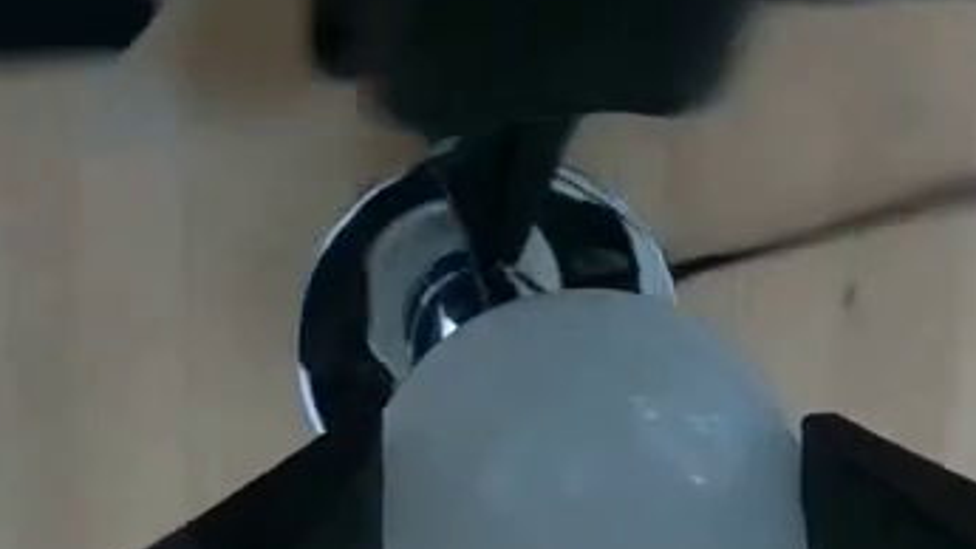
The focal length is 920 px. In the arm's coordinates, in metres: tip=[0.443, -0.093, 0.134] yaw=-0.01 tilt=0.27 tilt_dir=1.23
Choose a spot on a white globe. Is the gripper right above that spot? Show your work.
White globe: pixel (598, 516)
Spot straight below the gripper: (587, 443)
Offset right in the picture ≈ 0.000 m
Offset up in the picture ≈ -0.006 m
Picture right, in the arm's axes = (cos(yaw), sin(yaw)) = (cos(-0.01), sin(-0.01)) = (1.000, -0.010)
Picture up, in the arm's axes = (-sin(yaw), cos(yaw)) = (0.010, 1.000)
Move = offset right × picture right + offset up × picture up = 0.000 × (1.000, -0.010) + (-0.006) × (0.010, 1.000) = (0.000, -0.006) m
Target = tip + move = (0.443, -0.093) + (0.000, -0.006) = (0.443, -0.099) m
Length of the move = √(0.000² + (-0.006)²) = 0.006 m
Lined up (within 0.02 m)? 0.006 < 0.02, so yes
